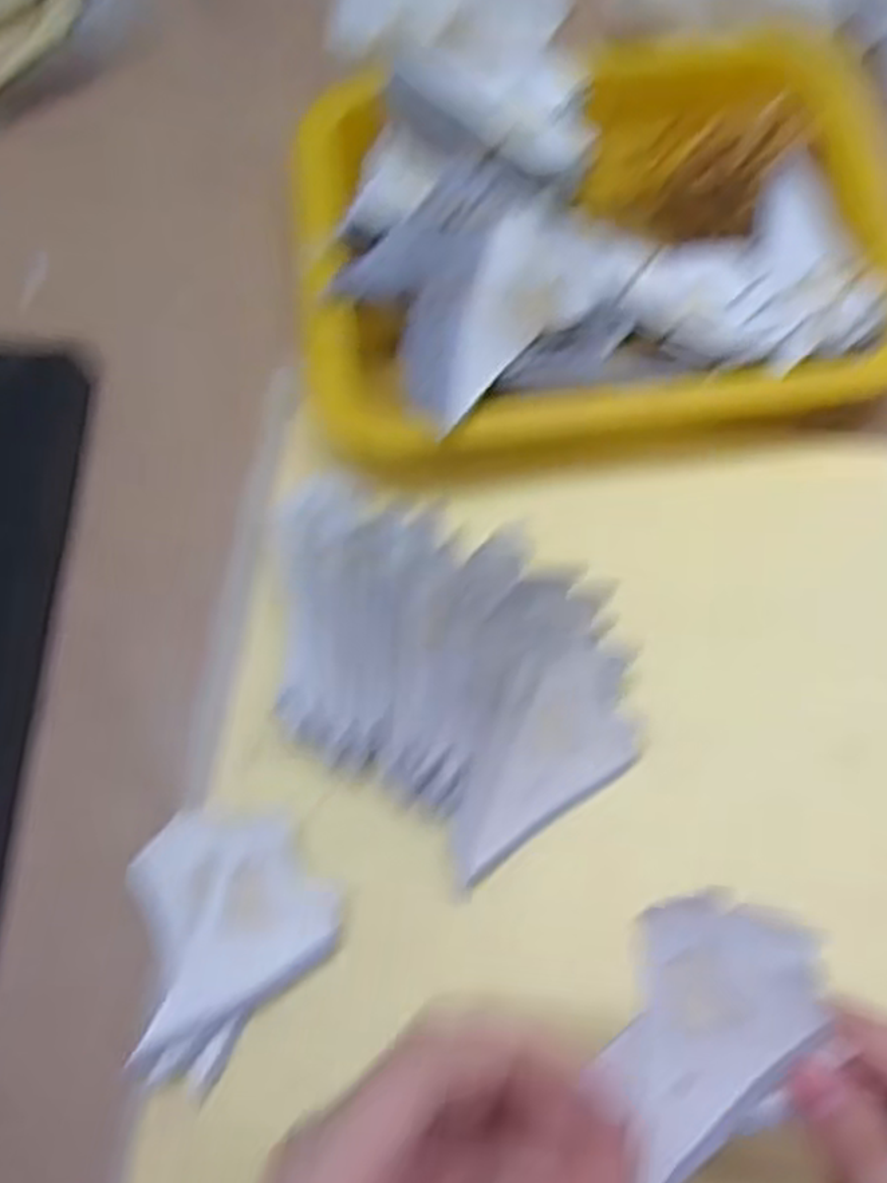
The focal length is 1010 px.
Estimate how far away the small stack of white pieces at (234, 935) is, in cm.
35.2
